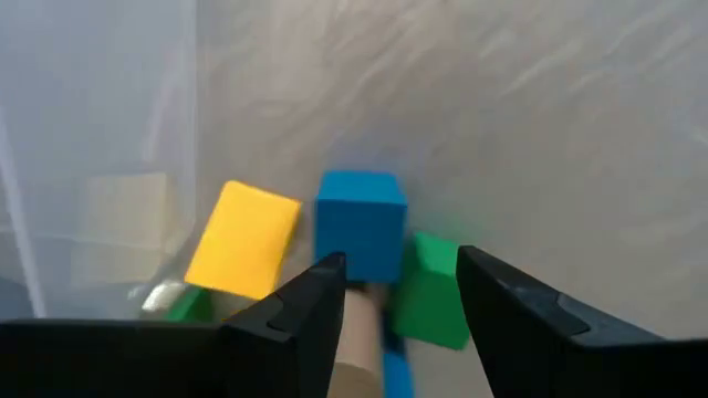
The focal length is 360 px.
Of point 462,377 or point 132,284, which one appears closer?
point 132,284

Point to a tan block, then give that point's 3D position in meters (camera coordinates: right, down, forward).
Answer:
(356, 338), at (0.000, 0.043, 0.113)

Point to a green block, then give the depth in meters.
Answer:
[430,289], 0.130 meters

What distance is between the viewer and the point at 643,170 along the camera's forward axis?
5.64 inches

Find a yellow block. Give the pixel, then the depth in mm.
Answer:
[245, 239], 133 mm

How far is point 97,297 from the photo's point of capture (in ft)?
0.549

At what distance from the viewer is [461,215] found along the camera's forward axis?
0.496 ft

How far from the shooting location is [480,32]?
0.123 m

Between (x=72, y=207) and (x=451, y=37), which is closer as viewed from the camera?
(x=451, y=37)

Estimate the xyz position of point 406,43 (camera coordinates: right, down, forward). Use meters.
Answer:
(0.017, -0.055, 0.125)

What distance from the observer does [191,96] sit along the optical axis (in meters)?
0.132

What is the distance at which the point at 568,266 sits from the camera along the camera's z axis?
16.1cm

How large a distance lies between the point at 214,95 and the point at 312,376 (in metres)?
0.107

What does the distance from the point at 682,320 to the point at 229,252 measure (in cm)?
21.4

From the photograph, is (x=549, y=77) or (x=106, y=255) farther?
(x=106, y=255)

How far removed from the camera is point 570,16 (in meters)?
0.121

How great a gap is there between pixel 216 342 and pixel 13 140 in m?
0.162

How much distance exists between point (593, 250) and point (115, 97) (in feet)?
0.674

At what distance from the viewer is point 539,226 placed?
15.3 centimetres

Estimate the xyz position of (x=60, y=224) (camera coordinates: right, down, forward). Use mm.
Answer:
(-127, 10, 152)

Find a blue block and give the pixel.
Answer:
[360, 221]
